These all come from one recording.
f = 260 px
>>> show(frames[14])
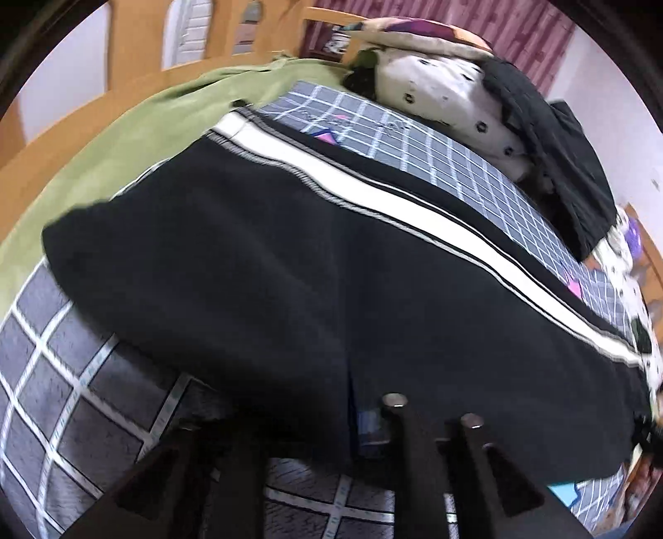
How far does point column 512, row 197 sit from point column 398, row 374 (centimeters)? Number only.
46.1

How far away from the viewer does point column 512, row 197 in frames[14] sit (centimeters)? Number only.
37.2

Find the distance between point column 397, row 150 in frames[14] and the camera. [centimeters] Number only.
30.3

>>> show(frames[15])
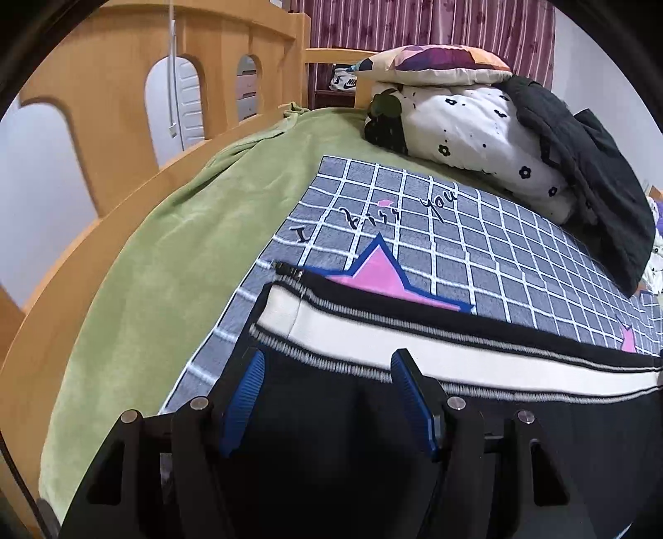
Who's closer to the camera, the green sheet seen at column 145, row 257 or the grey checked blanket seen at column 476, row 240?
green sheet

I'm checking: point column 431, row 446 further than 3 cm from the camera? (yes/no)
yes

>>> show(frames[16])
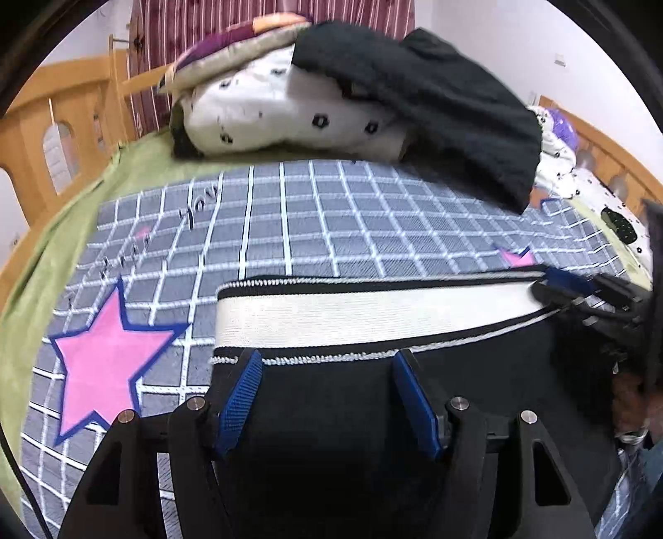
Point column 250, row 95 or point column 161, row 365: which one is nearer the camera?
point column 161, row 365

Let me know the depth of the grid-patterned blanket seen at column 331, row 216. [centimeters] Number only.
28.5

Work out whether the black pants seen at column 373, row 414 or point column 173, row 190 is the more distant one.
point column 173, row 190

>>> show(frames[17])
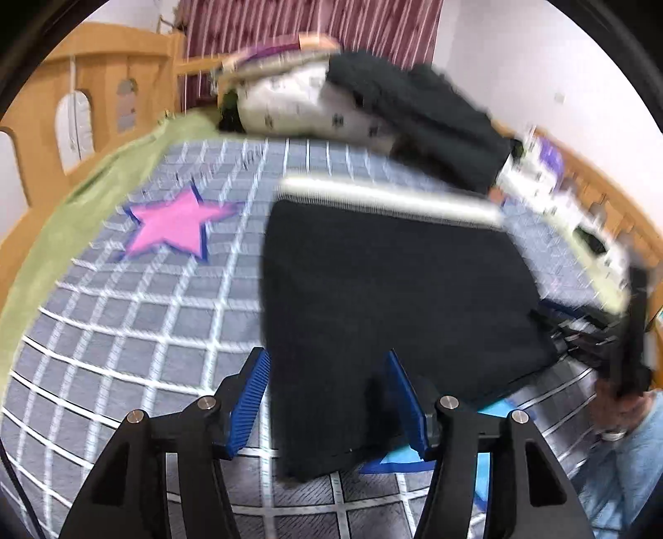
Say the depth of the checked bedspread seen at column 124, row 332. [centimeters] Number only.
16.2

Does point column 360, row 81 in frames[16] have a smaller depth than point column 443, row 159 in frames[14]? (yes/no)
yes

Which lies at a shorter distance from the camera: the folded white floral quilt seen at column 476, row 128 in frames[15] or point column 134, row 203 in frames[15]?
point column 134, row 203 in frames[15]

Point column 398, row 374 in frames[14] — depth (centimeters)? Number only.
12.2

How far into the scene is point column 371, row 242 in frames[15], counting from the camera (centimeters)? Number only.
26.3

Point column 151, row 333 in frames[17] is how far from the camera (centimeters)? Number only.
17.0

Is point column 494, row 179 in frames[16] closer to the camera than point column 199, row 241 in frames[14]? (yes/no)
no

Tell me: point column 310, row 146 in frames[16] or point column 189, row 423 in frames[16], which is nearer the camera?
point column 189, row 423 in frames[16]

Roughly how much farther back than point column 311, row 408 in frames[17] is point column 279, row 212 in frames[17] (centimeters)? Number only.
11.8

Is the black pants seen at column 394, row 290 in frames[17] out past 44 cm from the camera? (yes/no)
no

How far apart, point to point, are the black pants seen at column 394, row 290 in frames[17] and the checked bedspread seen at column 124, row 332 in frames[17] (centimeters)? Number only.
22.8

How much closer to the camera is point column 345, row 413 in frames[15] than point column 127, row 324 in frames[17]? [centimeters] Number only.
3.1

